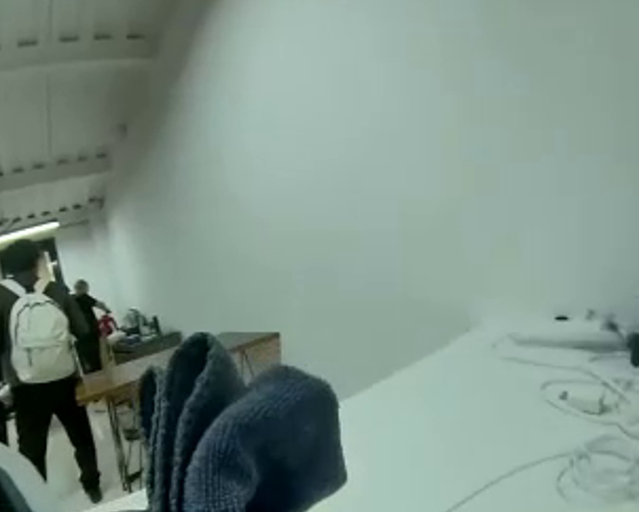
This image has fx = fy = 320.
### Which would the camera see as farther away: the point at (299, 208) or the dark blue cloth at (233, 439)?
the point at (299, 208)

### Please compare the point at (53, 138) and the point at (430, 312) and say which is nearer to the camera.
the point at (430, 312)

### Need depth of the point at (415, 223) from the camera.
105.8 centimetres

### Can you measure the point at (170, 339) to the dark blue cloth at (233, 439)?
280.6 centimetres

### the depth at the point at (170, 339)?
250.3 centimetres

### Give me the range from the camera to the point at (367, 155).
114.2 centimetres

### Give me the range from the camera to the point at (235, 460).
7.3 centimetres

